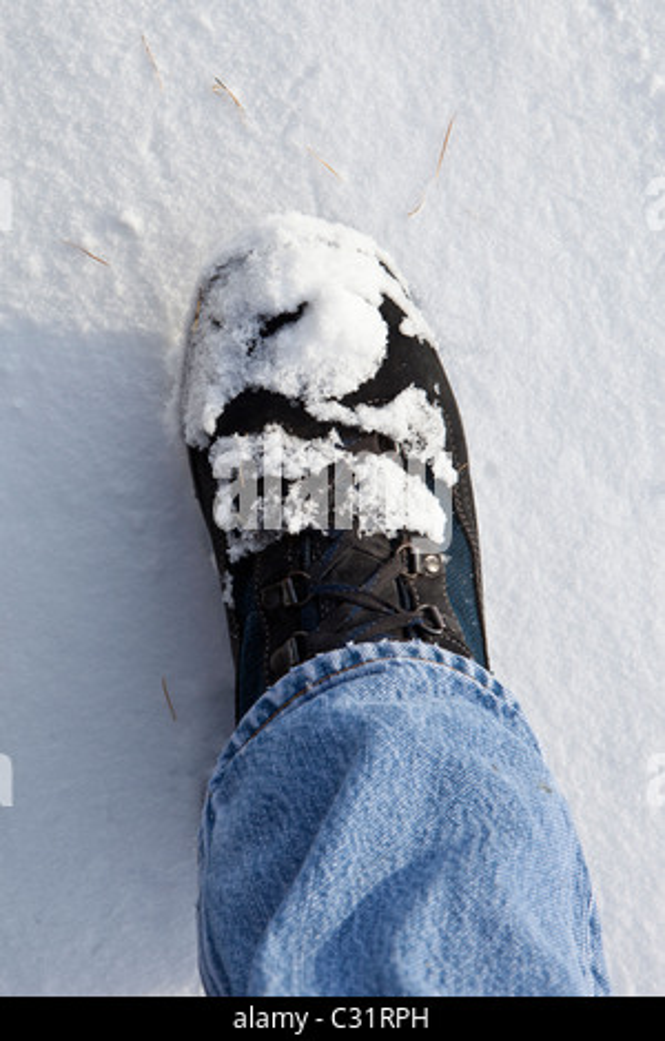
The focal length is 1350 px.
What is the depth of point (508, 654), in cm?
60.1
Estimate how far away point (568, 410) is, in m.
0.61
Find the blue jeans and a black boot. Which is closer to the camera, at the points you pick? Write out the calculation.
Blue jeans: at (391, 840), depth ~ 43.9 cm
Black boot: at (329, 455), depth ~ 55.1 cm
Comparison: 43.9 < 55.1
Answer: blue jeans
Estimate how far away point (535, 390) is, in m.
0.60
